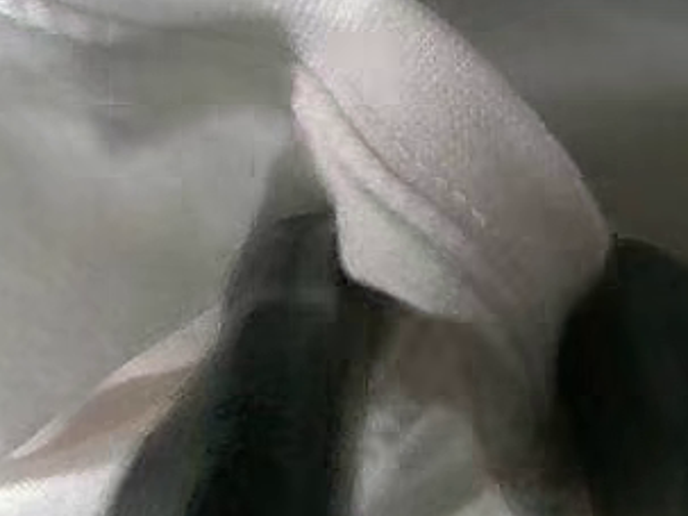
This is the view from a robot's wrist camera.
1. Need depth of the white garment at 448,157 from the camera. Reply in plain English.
The distance from the camera to the white garment at 448,157 is 2.8 inches.
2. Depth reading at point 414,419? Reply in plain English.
The camera sees point 414,419 at a depth of 3.4 inches.
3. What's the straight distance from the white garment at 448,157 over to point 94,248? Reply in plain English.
Taking depth into account, the white garment at 448,157 and point 94,248 are 1.4 inches apart.
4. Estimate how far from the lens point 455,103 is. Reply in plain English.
Point 455,103 has a depth from the camera of 2.8 inches.
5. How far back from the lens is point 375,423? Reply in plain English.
From where the picture was taken, point 375,423 is about 3.5 inches away.
